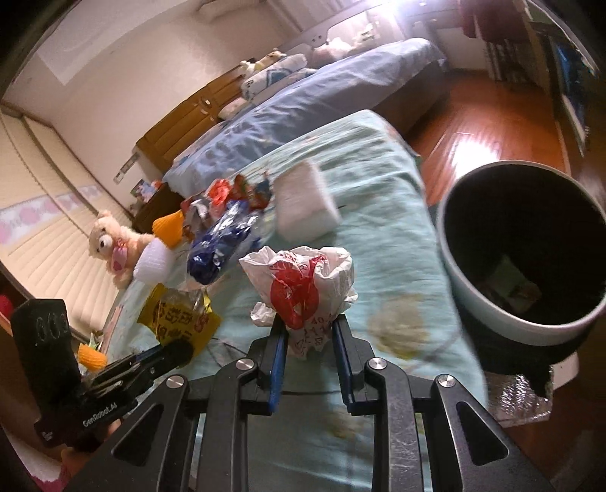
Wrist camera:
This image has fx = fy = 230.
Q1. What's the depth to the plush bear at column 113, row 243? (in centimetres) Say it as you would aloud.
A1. forty-seven centimetres

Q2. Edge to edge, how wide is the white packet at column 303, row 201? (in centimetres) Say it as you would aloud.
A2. five centimetres

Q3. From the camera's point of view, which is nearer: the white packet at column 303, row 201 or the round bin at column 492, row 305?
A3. the round bin

